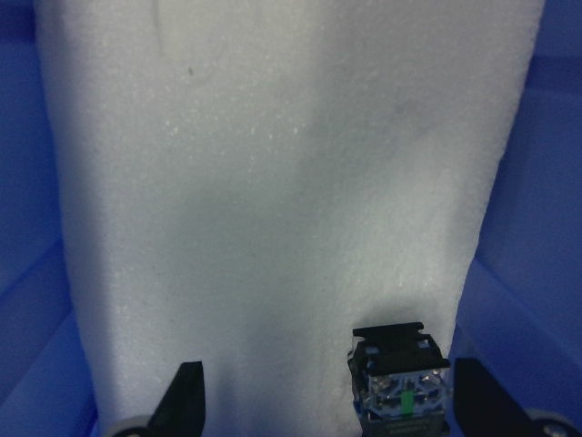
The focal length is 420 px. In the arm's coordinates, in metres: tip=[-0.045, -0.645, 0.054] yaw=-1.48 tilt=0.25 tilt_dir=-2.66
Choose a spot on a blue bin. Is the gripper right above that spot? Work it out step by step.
Blue bin: at (520, 309)
Going straight down, the gripper lands at: (308, 299)
Error right in the image ≈ 0.088 m
Error up in the image ≈ 0.008 m, after correcting for the viewing angle (in raw pixels, the point is below the landing spot)
Image right, in the arm's axes = (cos(yaw), sin(yaw)) = (cos(-1.48), sin(-1.48)) = (0.091, -0.996)
Image up, in the arm's axes = (-sin(yaw), cos(yaw)) = (0.996, 0.091)
Move = error right × image right + error up × image up = 0.088 × (0.091, -0.996) + 0.008 × (0.996, 0.091) = (0.016, -0.087) m
New position = tip + move = (-0.045, -0.645) + (0.016, -0.087) = (-0.029, -0.732) m
Length of the move = √(0.016² + (-0.087)²) = 0.088 m
Lined up (within 0.02 m)? 0.088 ≥ 0.02, so no
